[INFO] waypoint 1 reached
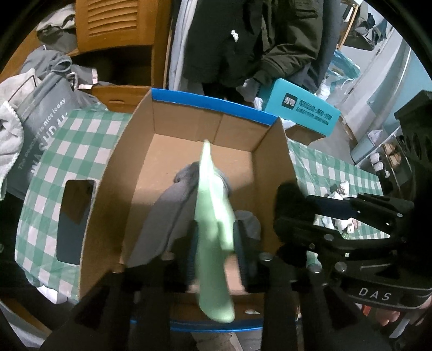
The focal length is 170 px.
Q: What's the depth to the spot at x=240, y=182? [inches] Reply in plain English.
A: Looks like 12.2 inches.
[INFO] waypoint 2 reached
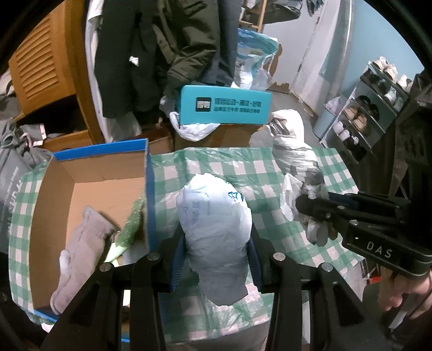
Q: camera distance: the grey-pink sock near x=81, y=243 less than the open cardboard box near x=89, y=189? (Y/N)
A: Y
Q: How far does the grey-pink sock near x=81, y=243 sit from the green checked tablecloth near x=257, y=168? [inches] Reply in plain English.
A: I get 16.1 inches.
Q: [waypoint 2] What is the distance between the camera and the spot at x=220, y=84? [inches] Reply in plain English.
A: I'd estimate 20.3 inches.
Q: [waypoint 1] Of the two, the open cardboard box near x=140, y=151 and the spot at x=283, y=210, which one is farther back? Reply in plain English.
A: The open cardboard box near x=140, y=151 sits farther back.
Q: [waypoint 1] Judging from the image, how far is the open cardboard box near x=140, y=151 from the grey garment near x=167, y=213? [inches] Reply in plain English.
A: About 5.3 inches apart.
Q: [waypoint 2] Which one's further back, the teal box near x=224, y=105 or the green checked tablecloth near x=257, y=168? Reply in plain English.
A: That would be the teal box.
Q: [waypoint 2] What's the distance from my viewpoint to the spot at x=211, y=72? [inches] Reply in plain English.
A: Its depth is about 18.7 inches.
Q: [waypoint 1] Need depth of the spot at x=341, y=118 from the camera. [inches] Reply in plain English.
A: That's 56.3 inches.
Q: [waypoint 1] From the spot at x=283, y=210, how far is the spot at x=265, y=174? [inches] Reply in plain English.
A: About 6.0 inches.
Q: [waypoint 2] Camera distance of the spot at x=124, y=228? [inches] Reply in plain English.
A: About 8.9 inches from the camera.
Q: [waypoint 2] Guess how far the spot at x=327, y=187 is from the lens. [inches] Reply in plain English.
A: It's 17.0 inches away.
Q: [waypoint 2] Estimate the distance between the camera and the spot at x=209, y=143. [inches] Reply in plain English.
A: Somewhere near 26.0 inches.
